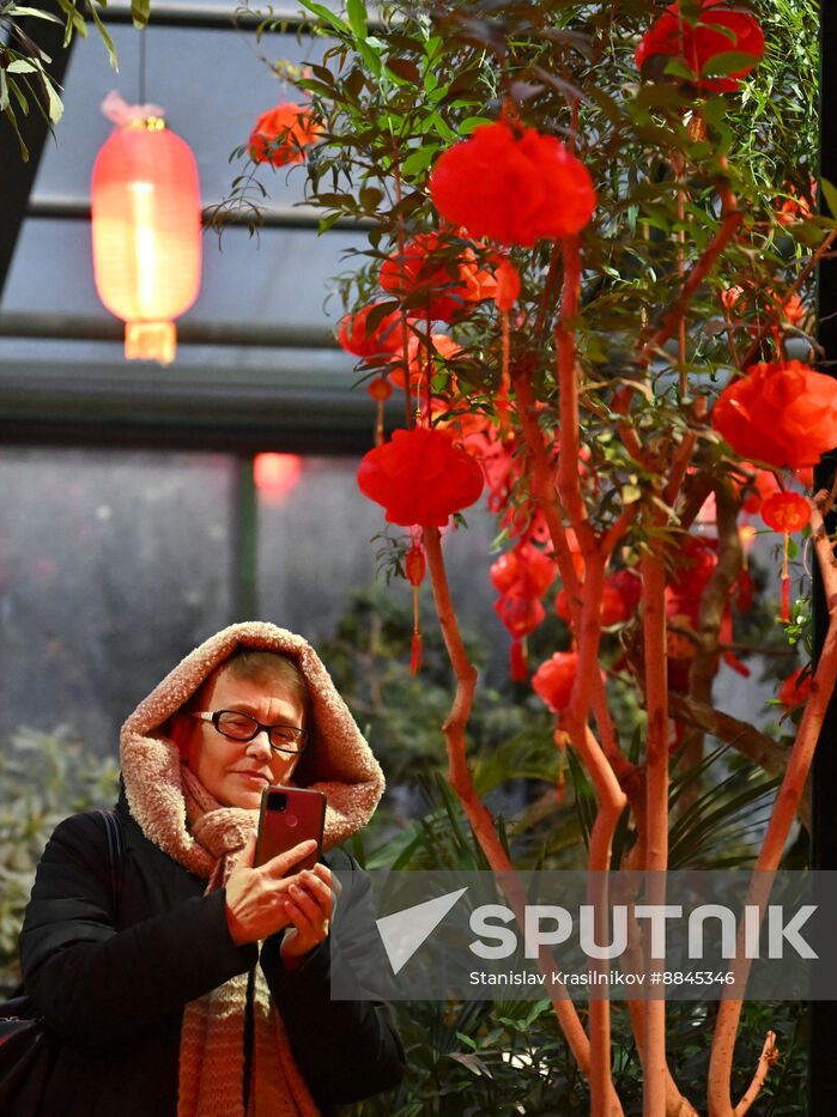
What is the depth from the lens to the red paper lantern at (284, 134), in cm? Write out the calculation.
Edges: (250, 134), (320, 134)
True size across the line of sight ~ 8.8 cm
Apparent size = 320 - 250 = 70 px
Focal length ~ 1760 px
Depth = focal length * true size / apparent size = 1760 * 8.8 / 70 = 221.3 cm
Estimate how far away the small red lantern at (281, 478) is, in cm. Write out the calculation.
Edges: (277, 452), (277, 504)
True size across the line of sight ~ 21.0 cm
Apparent size = 504 - 452 = 52 px
Depth = focal length * true size / apparent size = 1760 * 21.0 / 52 = 710.8 cm
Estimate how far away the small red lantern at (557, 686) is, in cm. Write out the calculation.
Edges: (569, 650), (555, 714)
True size across the line of sight ~ 11.9 cm
Apparent size = sqrt((569 - 555)**2 + (714 - 650)**2) = 66 px
Depth = focal length * true size / apparent size = 1760 * 11.9 / 66 = 317.3 cm
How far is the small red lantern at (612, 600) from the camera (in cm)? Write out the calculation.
Edges: (556, 613), (641, 584)
True size across the line of sight ~ 16.9 cm
Apparent size = sqrt((641 - 556)**2 + (613 - 584)**2) = 90 px
Depth = focal length * true size / apparent size = 1760 * 16.9 / 90 = 330.5 cm
